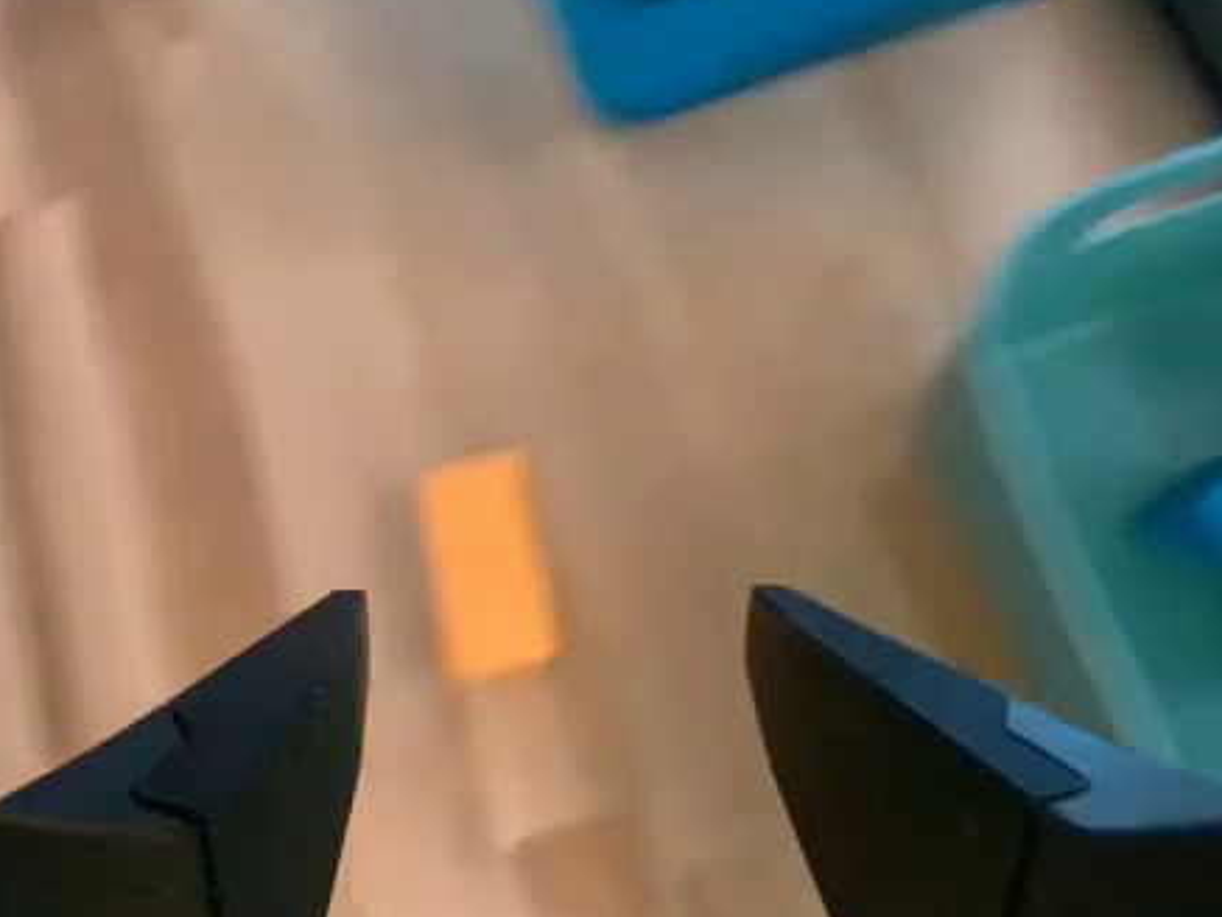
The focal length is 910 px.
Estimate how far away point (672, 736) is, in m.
0.265
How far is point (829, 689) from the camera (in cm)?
8.5
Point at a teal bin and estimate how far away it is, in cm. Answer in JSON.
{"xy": [1164, 342], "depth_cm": 27.3}
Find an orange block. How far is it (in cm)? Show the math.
Location: (479, 521)
Edges: (472, 459), (505, 675)
Span in pixels = √((505 - 472)² + (675 - 459)²) = 219 px
Physical span ≈ 6.3 cm
Distance = focal length × physical span / span in pixels = 910 × 6.3 / 219 = 26.2 cm
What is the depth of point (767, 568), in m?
0.273
